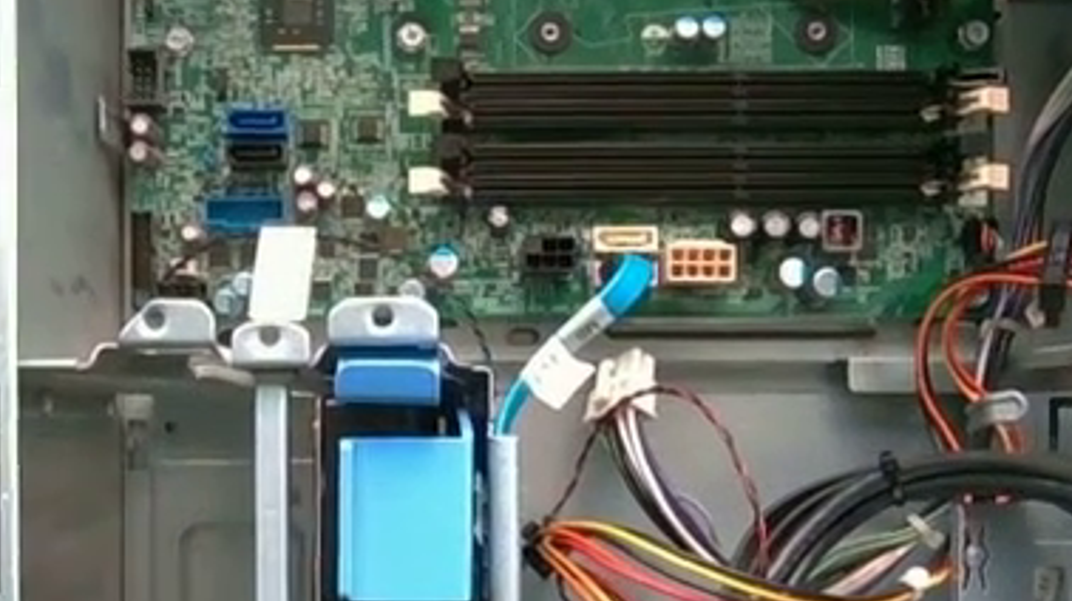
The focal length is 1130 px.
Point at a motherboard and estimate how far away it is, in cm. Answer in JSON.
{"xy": [477, 15], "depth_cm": 31.4}
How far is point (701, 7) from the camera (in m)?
0.313
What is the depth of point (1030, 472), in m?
0.253
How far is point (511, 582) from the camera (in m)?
0.186
